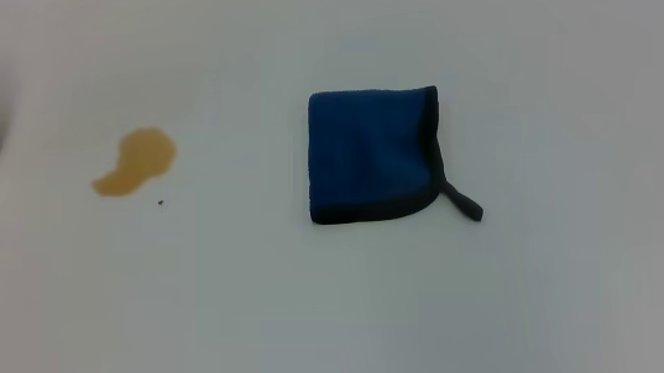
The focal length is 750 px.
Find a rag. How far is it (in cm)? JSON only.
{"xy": [370, 156], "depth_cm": 59.5}
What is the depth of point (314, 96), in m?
0.633
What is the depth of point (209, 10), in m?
0.709
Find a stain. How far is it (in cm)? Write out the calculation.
Location: (139, 161)
Opposite edges: (91, 187), (170, 138)
Apparent size = √((170 − 91)² + (187 − 138)²) = 93 px
True size ≈ 7.5 cm
Distance = focal length × true size / apparent size = 750 × 7.5 / 93 = 60.5 cm
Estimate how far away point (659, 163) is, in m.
0.585
